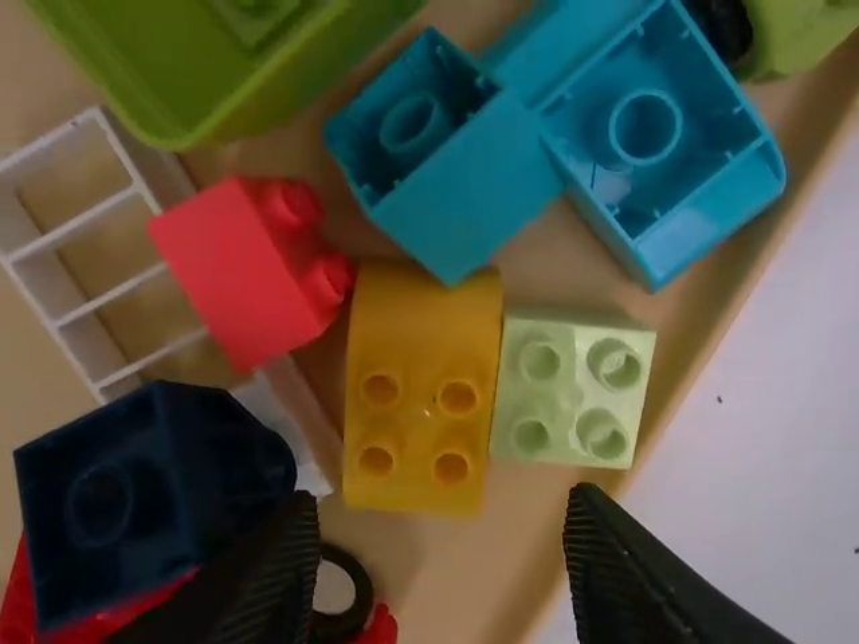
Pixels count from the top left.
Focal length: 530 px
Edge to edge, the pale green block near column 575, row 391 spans 1.2 inches.
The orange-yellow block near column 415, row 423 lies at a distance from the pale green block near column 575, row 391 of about 1.4 inches.
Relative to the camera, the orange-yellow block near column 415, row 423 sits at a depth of 4.4 inches.
